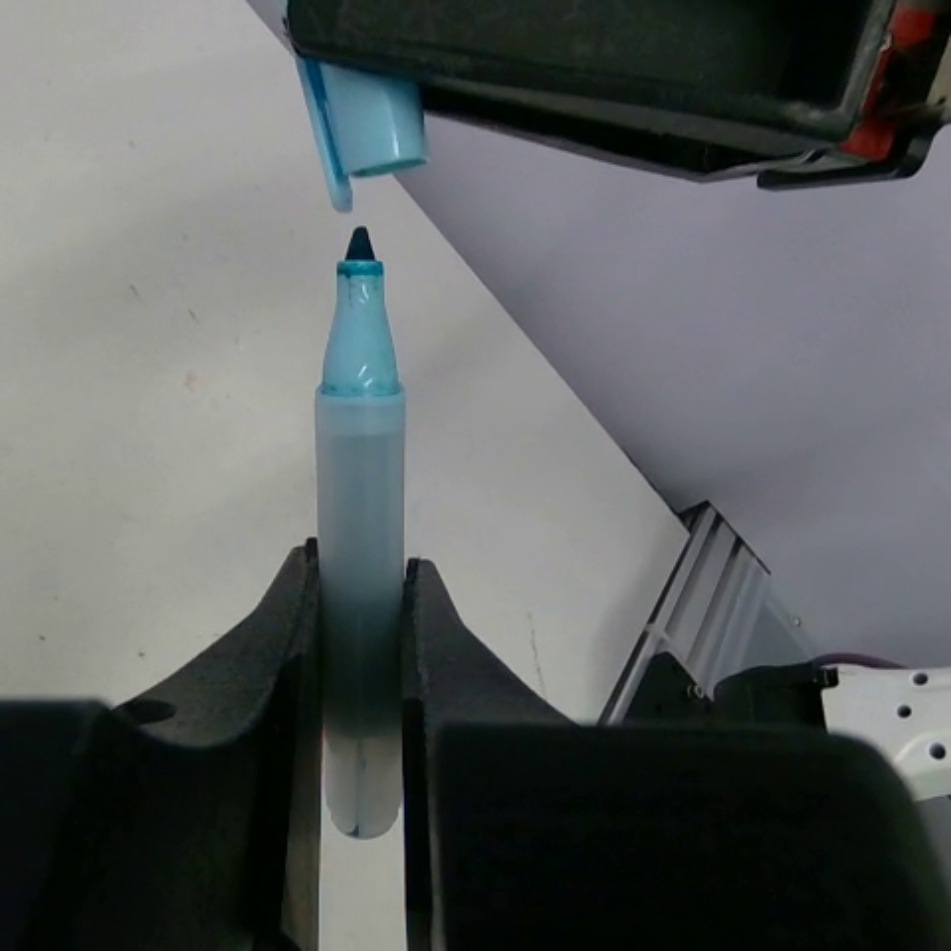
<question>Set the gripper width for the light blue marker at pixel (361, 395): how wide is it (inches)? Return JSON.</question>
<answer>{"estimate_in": 0.5}</answer>
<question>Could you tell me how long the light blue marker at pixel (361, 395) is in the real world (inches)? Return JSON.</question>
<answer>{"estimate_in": 4.1}</answer>
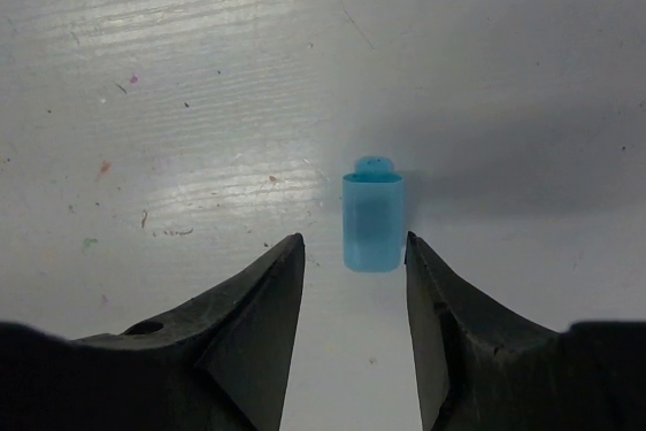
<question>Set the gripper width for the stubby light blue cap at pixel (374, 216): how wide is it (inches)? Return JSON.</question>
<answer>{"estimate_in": 1.0}</answer>
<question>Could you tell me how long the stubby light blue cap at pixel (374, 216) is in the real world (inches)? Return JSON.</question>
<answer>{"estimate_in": 1.8}</answer>
